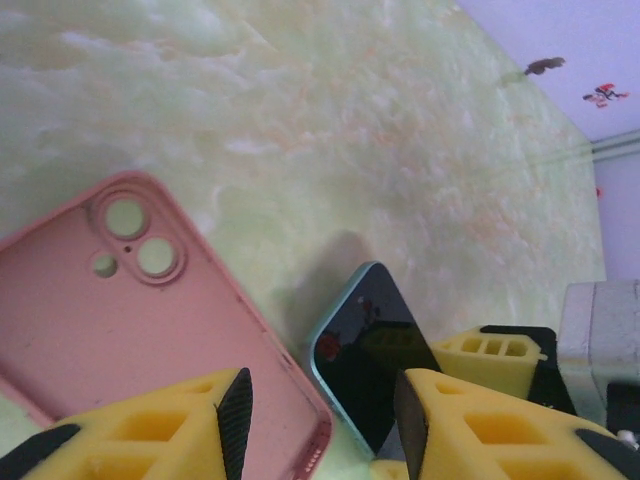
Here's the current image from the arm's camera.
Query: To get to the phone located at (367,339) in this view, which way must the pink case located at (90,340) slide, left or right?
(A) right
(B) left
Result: A
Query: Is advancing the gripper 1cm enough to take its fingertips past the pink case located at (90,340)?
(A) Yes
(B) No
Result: B
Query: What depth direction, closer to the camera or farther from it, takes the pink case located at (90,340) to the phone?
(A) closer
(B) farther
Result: B
